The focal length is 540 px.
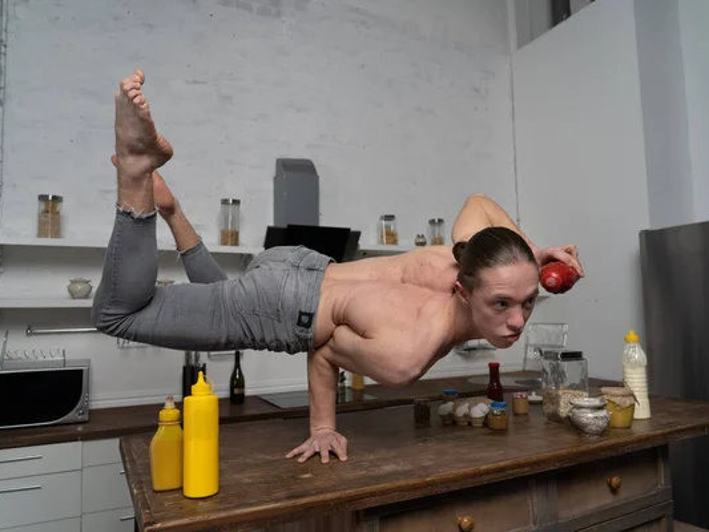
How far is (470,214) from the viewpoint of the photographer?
1.83m

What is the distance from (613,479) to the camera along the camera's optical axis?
69.7 inches

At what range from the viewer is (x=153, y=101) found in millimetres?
3328

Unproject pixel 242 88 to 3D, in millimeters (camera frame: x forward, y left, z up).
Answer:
(3581, 739, 1176)

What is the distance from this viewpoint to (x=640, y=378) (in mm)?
1978

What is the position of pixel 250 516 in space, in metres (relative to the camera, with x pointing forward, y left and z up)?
(1.13, 0.22, -0.52)

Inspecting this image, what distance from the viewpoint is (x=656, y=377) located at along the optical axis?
3157mm

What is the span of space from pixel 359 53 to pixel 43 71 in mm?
2086

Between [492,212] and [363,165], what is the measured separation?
85.3 inches

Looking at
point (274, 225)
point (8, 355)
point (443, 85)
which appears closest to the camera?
point (8, 355)

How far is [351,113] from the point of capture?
12.9 ft

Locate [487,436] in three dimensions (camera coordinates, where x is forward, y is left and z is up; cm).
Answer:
(178, -44, -57)

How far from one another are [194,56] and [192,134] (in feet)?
1.71

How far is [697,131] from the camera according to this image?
146 inches

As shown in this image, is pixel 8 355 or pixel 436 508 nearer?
pixel 436 508

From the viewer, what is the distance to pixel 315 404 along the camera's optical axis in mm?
1694

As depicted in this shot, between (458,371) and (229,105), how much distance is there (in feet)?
8.28

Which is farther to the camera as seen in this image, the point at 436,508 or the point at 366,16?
the point at 366,16

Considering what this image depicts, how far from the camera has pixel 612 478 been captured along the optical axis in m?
1.78

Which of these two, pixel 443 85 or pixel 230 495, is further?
pixel 443 85

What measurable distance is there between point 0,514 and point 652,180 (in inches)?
156

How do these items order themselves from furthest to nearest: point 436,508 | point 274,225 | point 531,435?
point 274,225 → point 531,435 → point 436,508

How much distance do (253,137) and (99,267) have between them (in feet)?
4.13
